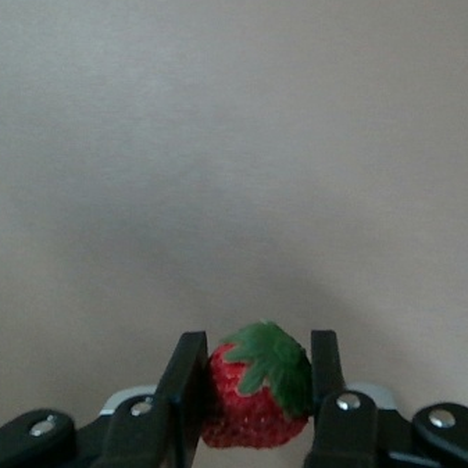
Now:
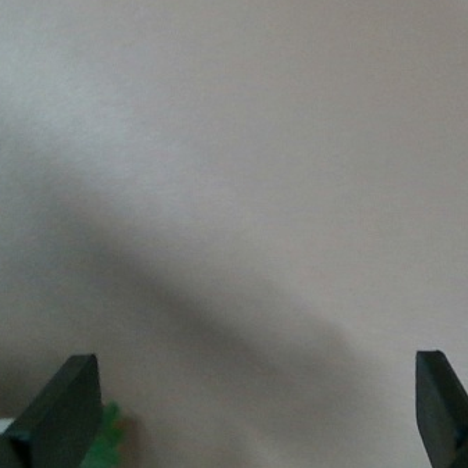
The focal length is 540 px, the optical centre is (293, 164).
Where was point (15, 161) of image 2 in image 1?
[13, 90]
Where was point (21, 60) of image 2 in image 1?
out of view
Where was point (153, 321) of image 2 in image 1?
[113, 250]
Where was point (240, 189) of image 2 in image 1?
[215, 128]
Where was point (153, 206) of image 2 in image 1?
[129, 139]
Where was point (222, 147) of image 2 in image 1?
[203, 85]
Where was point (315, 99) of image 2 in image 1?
[303, 40]
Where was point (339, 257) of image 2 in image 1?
[304, 204]
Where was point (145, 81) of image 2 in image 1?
[138, 17]
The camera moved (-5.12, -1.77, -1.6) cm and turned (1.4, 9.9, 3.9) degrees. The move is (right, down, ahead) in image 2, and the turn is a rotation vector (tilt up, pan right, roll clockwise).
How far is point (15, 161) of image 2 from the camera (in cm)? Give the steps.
Match in image 1: (13, 90)
Lens distortion: small
With the camera's turn undone = (13, 90) rotated by (-1.4, -9.9, -3.9) degrees = (-122, 120)
Shift in x = -122 - 15 = -137 px
Pixels from centre = -122 - 293 = -415 px
Depth = (focal length * move right - pixels from centre * move ahead) / shift = (540 * (-5.12) - (-415) * (-1.6)) / (-137) = (-2764.8 - 664) / (-137) = -3428.8 / (-137) = 25.0 cm
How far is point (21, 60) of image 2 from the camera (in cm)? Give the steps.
Match in image 1: out of view, so can't triangulate
Depth by eye ≈ 26.7 cm
